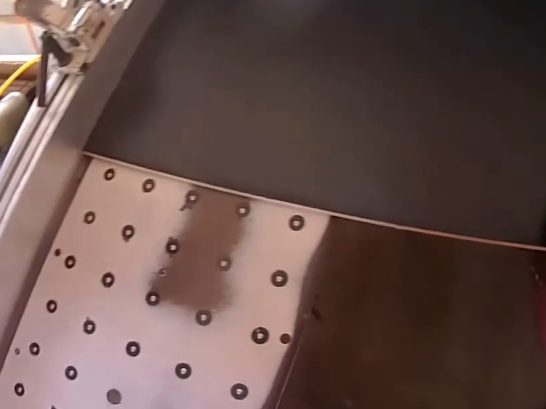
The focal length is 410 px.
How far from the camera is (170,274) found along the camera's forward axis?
21.46 inches

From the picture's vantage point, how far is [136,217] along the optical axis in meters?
0.583

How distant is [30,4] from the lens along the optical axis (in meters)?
0.541

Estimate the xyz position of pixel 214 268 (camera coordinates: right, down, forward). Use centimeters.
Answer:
(-7.5, 8.6, 53.9)

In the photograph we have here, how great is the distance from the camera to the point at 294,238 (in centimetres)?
53.9

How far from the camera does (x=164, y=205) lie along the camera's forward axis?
1.916ft

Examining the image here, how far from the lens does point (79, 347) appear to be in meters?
0.521

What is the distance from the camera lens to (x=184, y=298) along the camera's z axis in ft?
1.737

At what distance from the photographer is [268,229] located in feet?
1.799

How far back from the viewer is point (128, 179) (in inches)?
24.03
